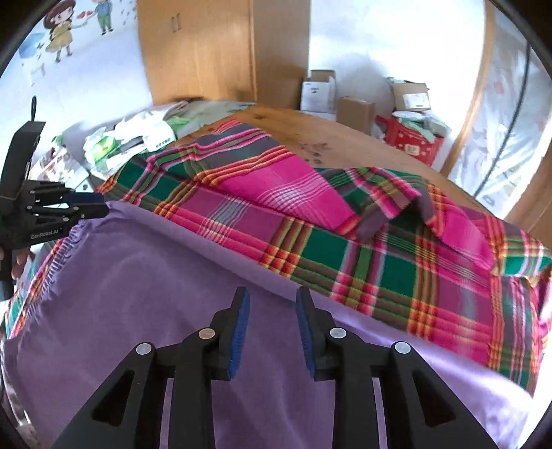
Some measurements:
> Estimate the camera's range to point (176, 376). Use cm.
The camera is 5.2 cm from point (176, 376).
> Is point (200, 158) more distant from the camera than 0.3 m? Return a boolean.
false
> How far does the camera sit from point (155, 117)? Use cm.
Depth: 60.2 cm.
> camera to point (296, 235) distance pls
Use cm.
Depth: 20.1 cm.
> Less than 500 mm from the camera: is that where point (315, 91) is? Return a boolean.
false
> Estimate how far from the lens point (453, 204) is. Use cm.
It's 17.2 cm away.
